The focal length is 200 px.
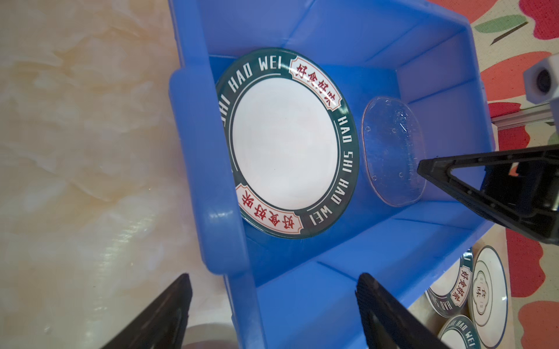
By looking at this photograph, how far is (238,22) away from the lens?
6.32 inches

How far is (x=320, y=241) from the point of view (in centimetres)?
22.5

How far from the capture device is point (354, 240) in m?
0.24

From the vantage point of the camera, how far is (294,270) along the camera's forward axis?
0.656 feet

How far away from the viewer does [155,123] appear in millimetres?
166

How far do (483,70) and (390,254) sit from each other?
1.614 feet

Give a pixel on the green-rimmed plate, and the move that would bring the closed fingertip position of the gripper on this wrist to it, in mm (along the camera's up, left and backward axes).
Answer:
[284,147], offset (74, -10, -112)

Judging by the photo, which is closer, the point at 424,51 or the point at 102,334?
the point at 102,334

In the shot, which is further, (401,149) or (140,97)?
(401,149)

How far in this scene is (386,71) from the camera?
315 millimetres

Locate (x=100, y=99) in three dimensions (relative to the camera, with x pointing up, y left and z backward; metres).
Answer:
(0.051, 0.135, -0.150)

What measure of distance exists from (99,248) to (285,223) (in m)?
0.14

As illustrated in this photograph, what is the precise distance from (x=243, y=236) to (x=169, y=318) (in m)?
0.04

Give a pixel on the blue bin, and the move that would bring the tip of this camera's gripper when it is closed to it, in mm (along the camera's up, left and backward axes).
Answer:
[194, 151], offset (59, 35, 8)

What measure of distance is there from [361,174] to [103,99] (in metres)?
0.28

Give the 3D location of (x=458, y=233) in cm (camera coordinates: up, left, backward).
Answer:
(-6.2, -19.5, -20.8)

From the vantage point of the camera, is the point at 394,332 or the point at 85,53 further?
the point at 85,53

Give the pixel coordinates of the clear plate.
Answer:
(393, 151)

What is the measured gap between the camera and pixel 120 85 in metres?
0.16

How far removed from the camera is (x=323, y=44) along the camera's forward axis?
21.6cm
